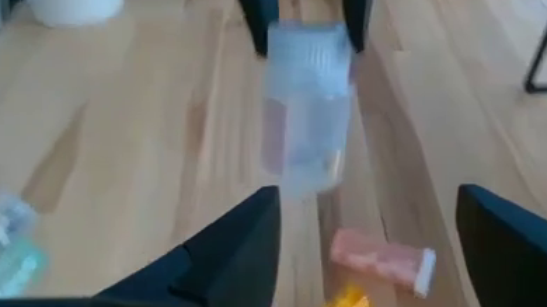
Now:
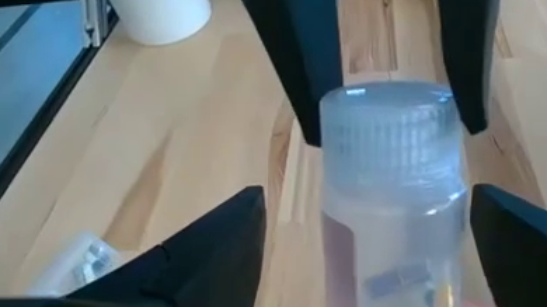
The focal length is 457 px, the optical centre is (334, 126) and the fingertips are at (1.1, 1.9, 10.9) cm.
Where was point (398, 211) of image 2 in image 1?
[312, 94]
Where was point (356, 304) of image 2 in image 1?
[283, 150]
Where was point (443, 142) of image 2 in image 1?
[340, 56]
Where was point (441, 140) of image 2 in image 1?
[338, 55]
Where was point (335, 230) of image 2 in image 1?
[274, 106]
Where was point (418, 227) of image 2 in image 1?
[323, 106]
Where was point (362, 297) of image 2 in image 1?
[287, 147]
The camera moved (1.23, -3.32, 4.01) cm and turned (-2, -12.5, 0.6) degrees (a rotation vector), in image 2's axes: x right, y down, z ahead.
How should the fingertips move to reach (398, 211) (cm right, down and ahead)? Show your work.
Match in image 1: (312, 94)
Lens distortion: small
With the camera's turn undone = (312, 94) rotated by (2, 12.5, -0.6) degrees = (412, 77)
Disparity in y = 77 - 211 = -134 px
Pixels from centre = 77 - 126 = -49 px
Depth = (focal length · move down - pixels from centre · move ahead) / disparity = (457 · (-3.32) - (-49) · 4.01) / (-134) = (-1517.24 - (-196.49)) / (-134) = -1320.75 / (-134) = 9.9 cm
Right of the camera = (x - centre x) · depth / focal length = (398 - 334) · 9.9 / 457 = 1.4 cm
Down from the camera = (y - centre y) · depth / focal length = (211 - 126) · 9.9 / 457 = 1.8 cm
From the fingertips = (right, down, depth) - fingertips = (1.4, 1.8, 9.9) - (1.1, 1.9, 10.9) = (0.3, -0.1, -1.0) cm
Would closing now pinch that exact spot? yes
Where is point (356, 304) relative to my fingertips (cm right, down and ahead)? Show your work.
Match in image 1: (283, 150)
Lens distortion: small
With the camera's turn undone = (283, 150) rotated by (2, 12.5, -0.6) degrees = (383, 134)
Disparity in y = 134 - 304 = -170 px
Pixels from centre = 134 - 126 = 8 px
Depth = (focal length · move down - pixels from centre · move ahead) / disparity = (457 · (-3.32) - 8 · 4.01) / (-170) = (-1517.24 - 32.08) / (-170) = -1549.32 / (-170) = 9.1 cm
Right of the camera = (x - centre x) · depth / focal length = (356 - 334) · 9.1 / 457 = 0.4 cm
Down from the camera = (y - centre y) · depth / focal length = (304 - 126) · 9.1 / 457 = 3.5 cm
From the fingertips = (right, down, depth) - fingertips = (0.4, 3.5, 9.1) - (1.1, 1.9, 10.9) = (-0.7, 1.6, -1.8) cm
Would closing now pinch that exact spot? yes
